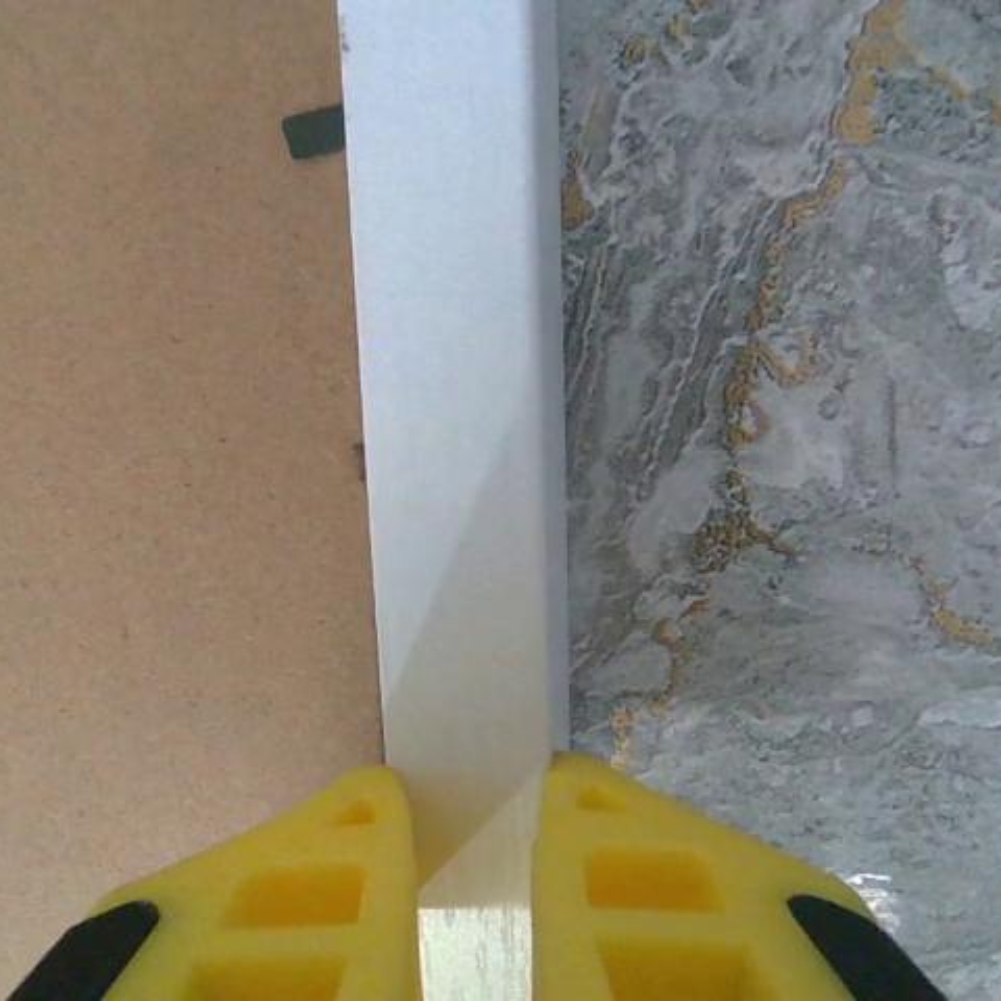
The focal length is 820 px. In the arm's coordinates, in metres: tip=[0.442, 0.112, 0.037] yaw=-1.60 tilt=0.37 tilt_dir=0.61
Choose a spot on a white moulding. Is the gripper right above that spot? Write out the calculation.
White moulding: pixel (447, 82)
Going straight down, the gripper lands at: (470, 809)
Error right in the image ≈ 0.000 m
Error up in the image ≈ 0.078 m
Image right, in the arm's axes = (cos(yaw), sin(yaw)) = (cos(-1.60), sin(-1.60)) = (-0.029, -1.000)
Image up, in the arm's axes = (-sin(yaw), cos(yaw)) = (1.000, -0.029)
Move = error right × image right + error up × image up = 0.000 × (-0.029, -1.000) + 0.078 × (1.000, -0.029) = (0.078, -0.002) m
Target = tip + move = (0.442, 0.112) + (0.078, -0.002) = (0.520, 0.110) m
Length of the move = √(0.078² + (-0.002)²) = 0.078 m
Lined up (within 0.02 m)? 0.078 ≥ 0.02, so no
